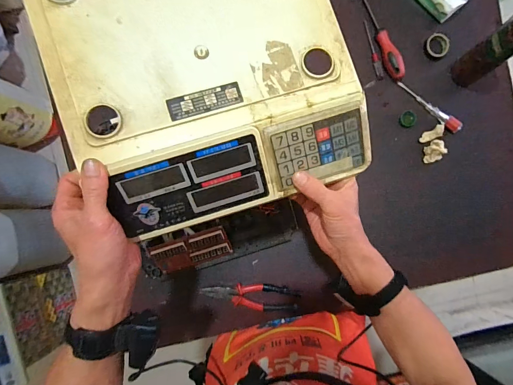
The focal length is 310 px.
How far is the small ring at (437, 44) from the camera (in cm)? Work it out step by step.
Opposite edges: (437, 32), (437, 59)
Real size across the line of sight ≈ 5.7 cm
Size in pixels = 59 − 32 = 27 px
Distance = focal length × real size ÷ size in pixels = 310 × 5.7 ÷ 27 = 65.4 cm
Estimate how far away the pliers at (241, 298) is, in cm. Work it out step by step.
Opposite edges: (200, 293), (300, 293)
Real size across the line of sight ≈ 21.1 cm
Size in pixels = 300 − 200 = 100 px
Distance = focal length × real size ÷ size in pixels = 310 × 21.1 ÷ 100 = 65.4 cm
